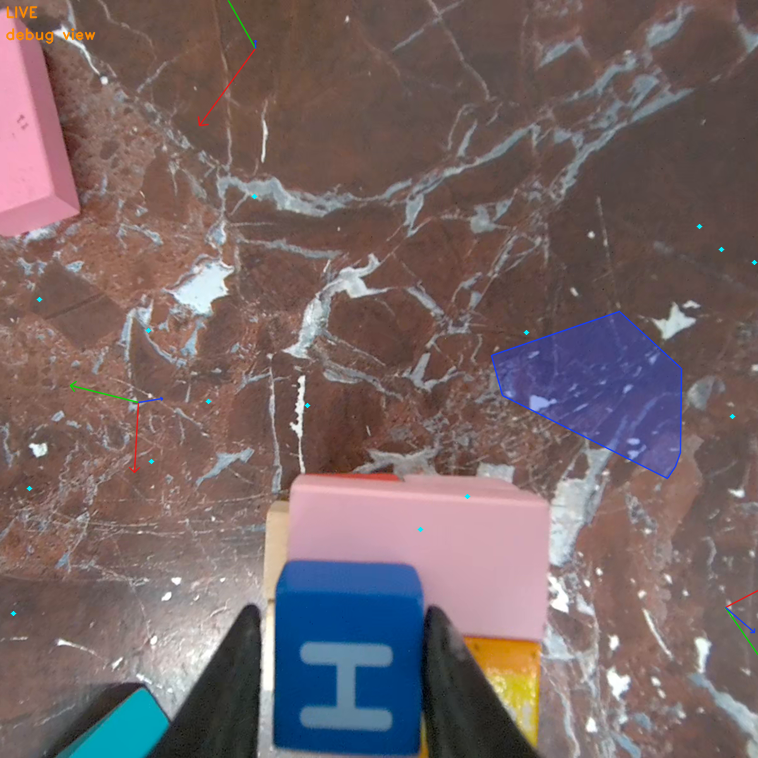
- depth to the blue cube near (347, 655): 83mm
